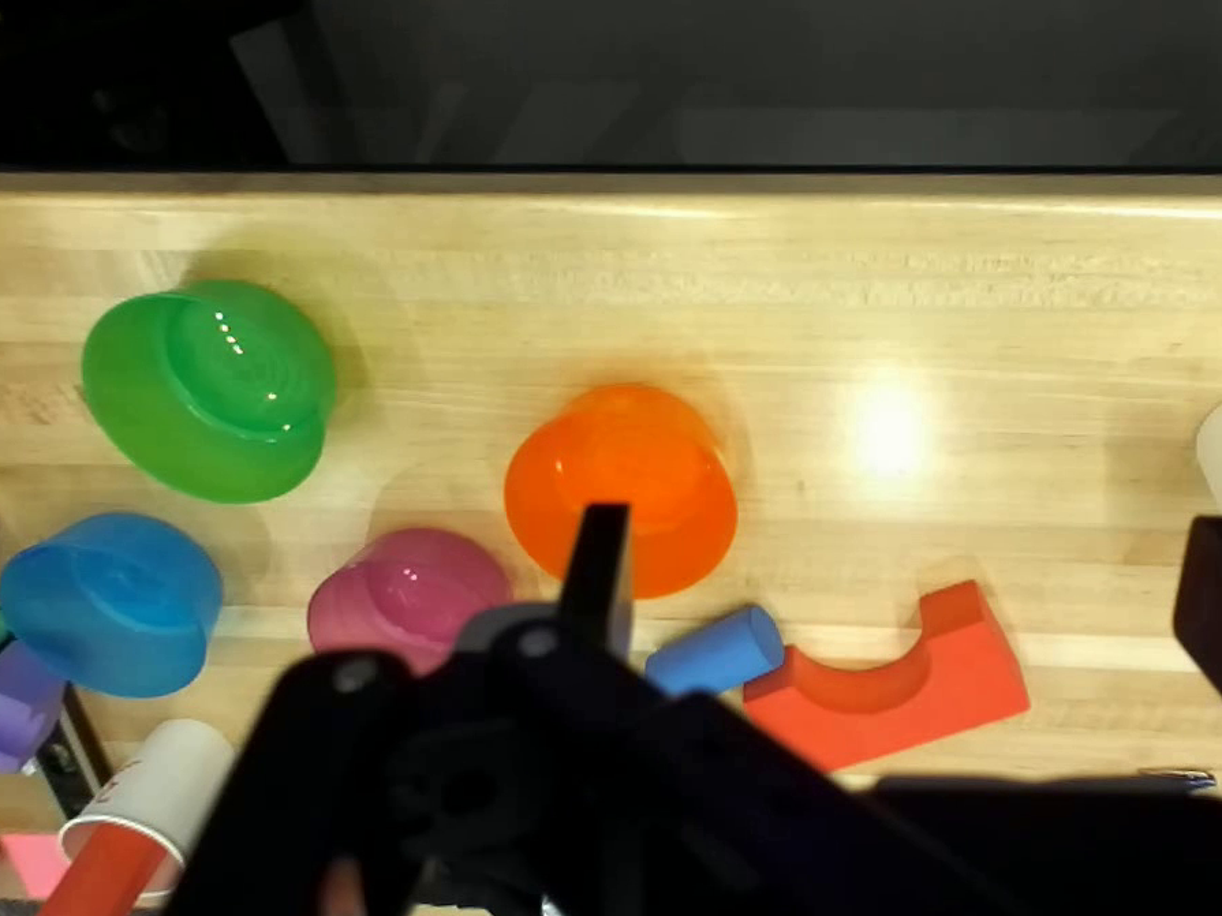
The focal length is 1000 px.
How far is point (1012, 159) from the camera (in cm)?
140.3
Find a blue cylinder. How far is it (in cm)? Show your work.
Pixel: (716, 658)
Endpoints: (700, 628), (728, 689)
Size in the image = sqrt((728 - 700)^2 + (689 - 628)^2) = 67 px
Actual size: about 3.8 cm
Depth = focal length * actual size / size in the image = 1000 * 3.8 / 67 = 56.7 cm
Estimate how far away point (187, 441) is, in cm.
53.0
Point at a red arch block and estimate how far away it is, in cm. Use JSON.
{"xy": [843, 717], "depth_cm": 58.2}
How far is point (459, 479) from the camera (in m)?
0.556
